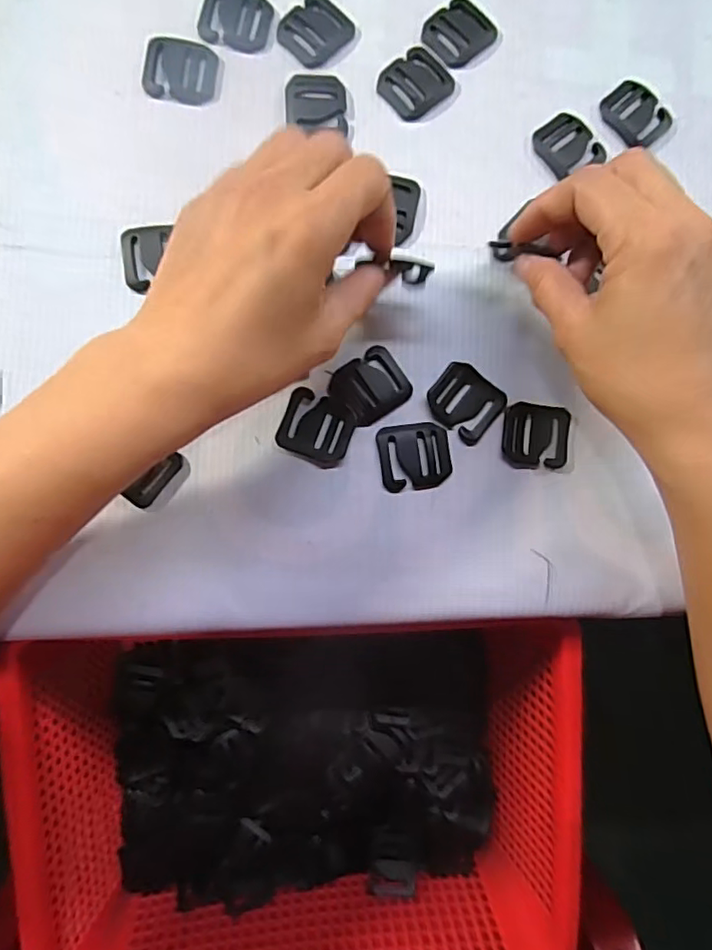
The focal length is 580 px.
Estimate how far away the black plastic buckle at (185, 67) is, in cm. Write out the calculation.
Opposite edges: (142, 71), (219, 71)
Real size ≈ 3.9 cm
Apparent size = 219 - 142 = 77 px
Depth = focal length * real size / apparent size = 580 * 3.9 / 77 = 29.4 cm
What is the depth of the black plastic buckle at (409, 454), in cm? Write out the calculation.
Opposite edges: (378, 458), (451, 458)
Real size ≈ 3.5 cm
Apparent size = 451 - 378 = 73 px
Depth = focal length * real size / apparent size = 580 * 3.5 / 73 = 27.8 cm
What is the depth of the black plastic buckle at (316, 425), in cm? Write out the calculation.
Opposite edges: (283, 415), (349, 445)
Real size ≈ 3.5 cm
Apparent size = sqrt((349 - 283)^2 + (445 - 415)^2) = 72 px
Depth = focal length * real size / apparent size = 580 * 3.5 / 72 = 28.2 cm
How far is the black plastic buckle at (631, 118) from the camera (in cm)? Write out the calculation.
Opposite edges: (612, 90), (659, 139)
Real size ≈ 3.7 cm
Apparent size = sqrt((659 - 612)^2 + (139 - 90)^2) = 68 px
Depth = focal length * real size / apparent size = 580 * 3.7 / 68 = 31.6 cm
